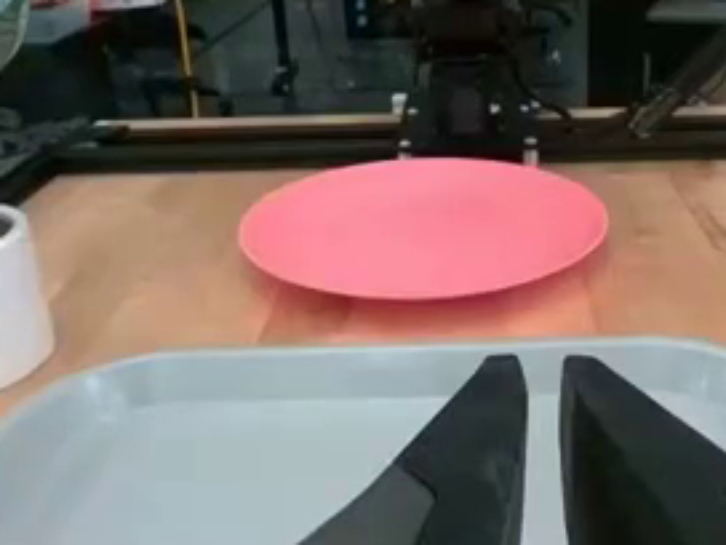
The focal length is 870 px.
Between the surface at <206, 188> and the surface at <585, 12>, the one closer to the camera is the surface at <206, 188>.
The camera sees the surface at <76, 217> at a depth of 69 cm.
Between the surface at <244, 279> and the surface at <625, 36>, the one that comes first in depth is the surface at <244, 279>.
